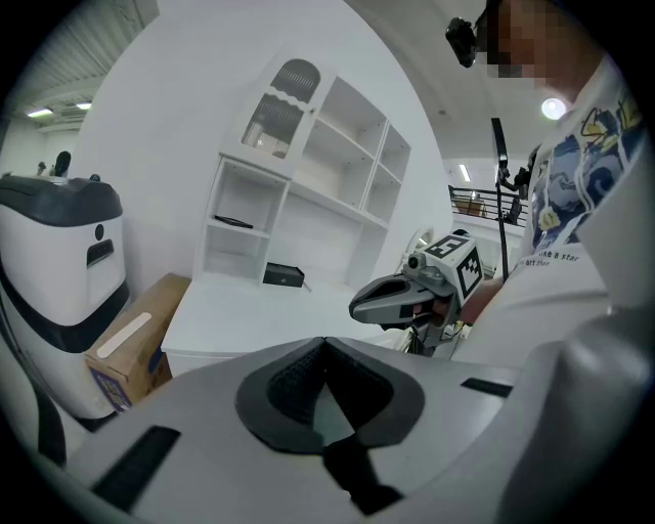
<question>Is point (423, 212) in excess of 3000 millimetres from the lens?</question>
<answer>No.</answer>
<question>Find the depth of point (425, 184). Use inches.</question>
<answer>54.0</answer>
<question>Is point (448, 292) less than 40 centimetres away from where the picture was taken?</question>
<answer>Yes.</answer>
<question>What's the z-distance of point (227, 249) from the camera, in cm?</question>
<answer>73.8</answer>
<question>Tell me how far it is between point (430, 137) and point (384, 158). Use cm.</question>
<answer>99.6</answer>
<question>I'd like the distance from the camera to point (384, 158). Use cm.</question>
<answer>100.9</answer>
